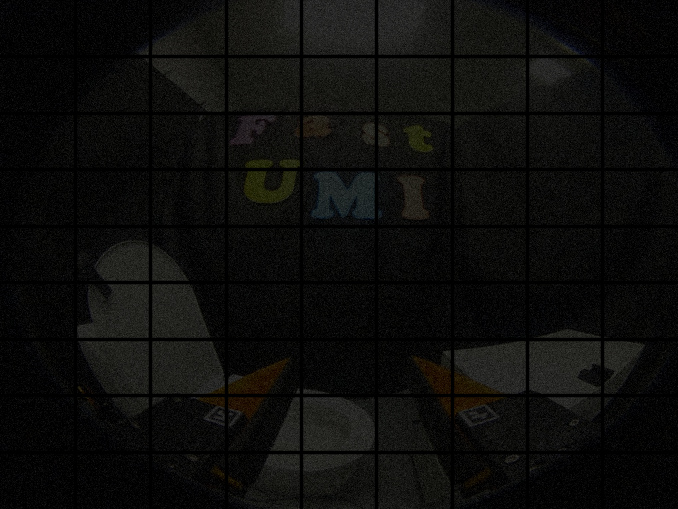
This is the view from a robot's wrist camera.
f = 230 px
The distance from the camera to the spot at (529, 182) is 80.3 cm.
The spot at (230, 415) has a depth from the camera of 6.8 cm.
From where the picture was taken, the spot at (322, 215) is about 117.2 cm away.
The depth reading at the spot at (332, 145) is 124.8 cm.
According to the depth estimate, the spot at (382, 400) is 97.8 cm from the camera.
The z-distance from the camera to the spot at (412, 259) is 117.6 cm.
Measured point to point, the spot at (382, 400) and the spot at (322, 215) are 116.5 cm apart.
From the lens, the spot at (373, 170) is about 123.4 cm away.
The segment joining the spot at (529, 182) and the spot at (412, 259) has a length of 80.0 cm.
